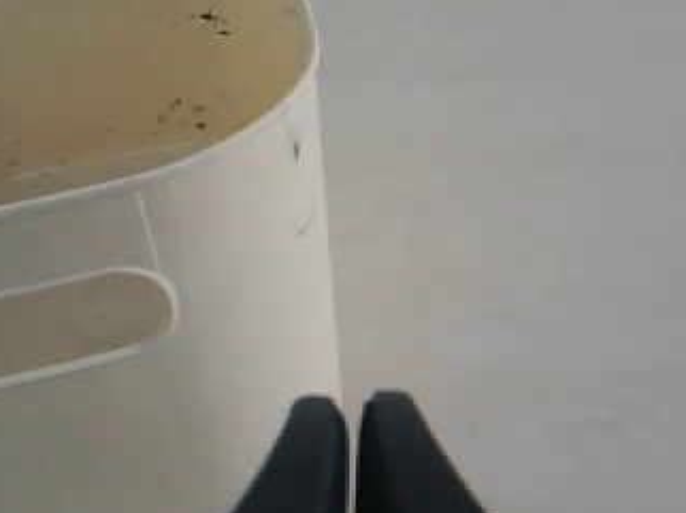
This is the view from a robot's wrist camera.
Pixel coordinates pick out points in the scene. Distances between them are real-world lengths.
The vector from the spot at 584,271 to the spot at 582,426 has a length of 3 inches.
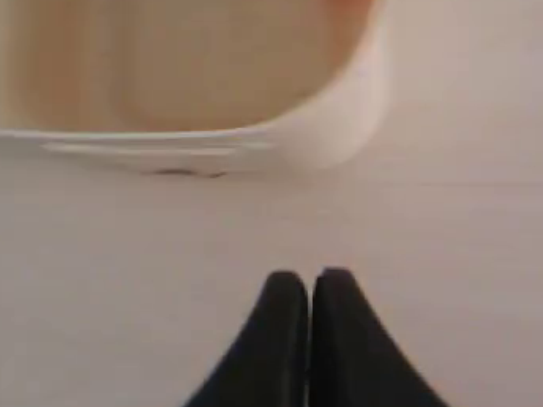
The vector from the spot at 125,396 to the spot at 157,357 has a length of 1 inch.
